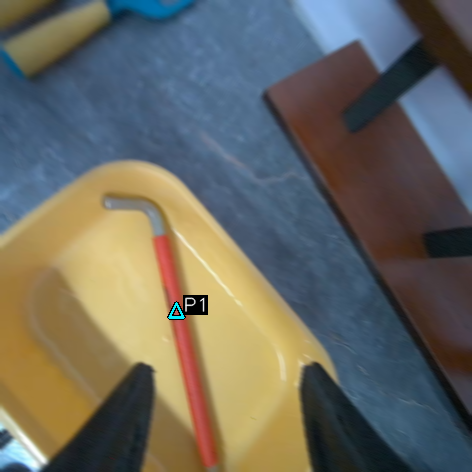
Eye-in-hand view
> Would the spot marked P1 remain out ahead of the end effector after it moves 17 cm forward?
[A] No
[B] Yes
[A]
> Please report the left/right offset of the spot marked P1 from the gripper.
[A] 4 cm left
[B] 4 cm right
[A]
